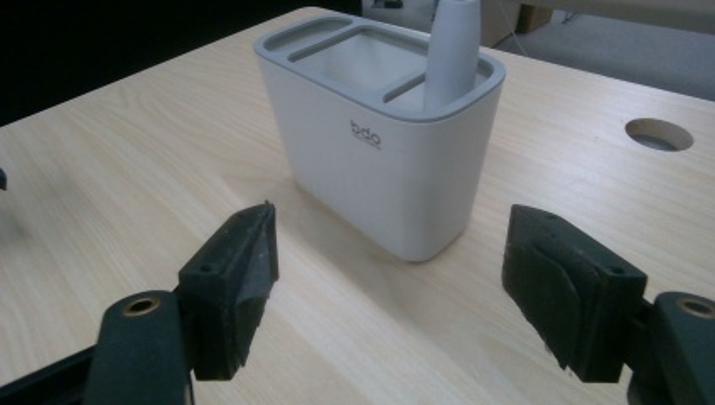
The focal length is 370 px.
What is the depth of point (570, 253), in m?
0.07
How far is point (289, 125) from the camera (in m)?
0.24
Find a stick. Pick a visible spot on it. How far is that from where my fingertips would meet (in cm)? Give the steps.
Where the fingertips would meet: pixel (385, 223), depth ≈ 11.2 cm
Stick: pixel (451, 51), depth ≈ 16.1 cm
Forward = object depth - fingertip depth = 16.1 - 11.2 = 4.9 cm
Right of the fingertips ≈ 3.3 cm
Down from the fingertips ≈ -7.3 cm
Distance = √(forward² + right² + down²) = √(4.9² + 3.3² + (-7.3)²) = 9.4 cm
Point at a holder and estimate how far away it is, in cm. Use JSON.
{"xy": [380, 159], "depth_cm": 18.4}
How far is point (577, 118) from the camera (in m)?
0.34
